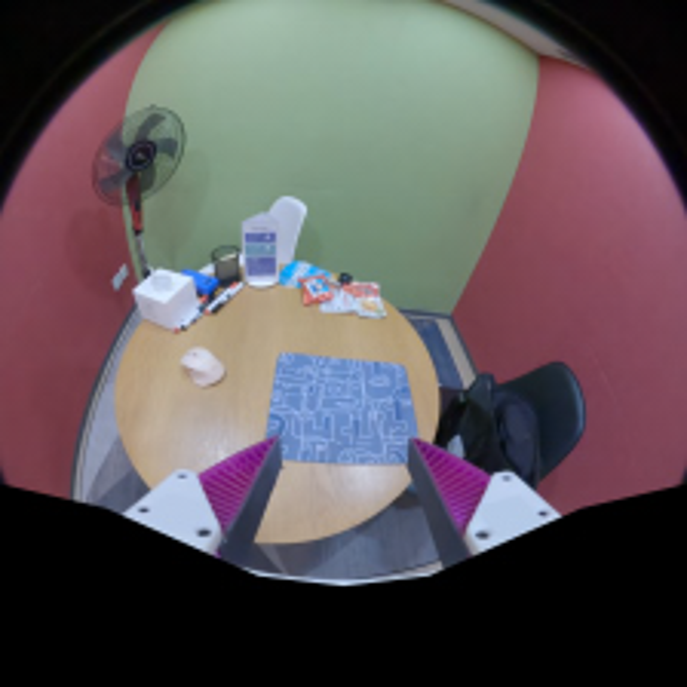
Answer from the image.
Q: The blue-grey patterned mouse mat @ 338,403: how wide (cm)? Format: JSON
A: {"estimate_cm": 29.7}
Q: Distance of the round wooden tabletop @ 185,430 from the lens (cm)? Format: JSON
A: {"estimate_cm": 42.5}
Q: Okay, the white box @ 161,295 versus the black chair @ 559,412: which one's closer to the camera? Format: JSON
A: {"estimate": "white box"}
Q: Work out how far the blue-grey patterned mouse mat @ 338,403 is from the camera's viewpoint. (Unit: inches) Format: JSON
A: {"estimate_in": 21.2}
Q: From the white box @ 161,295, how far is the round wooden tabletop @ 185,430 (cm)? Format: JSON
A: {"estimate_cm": 32.9}
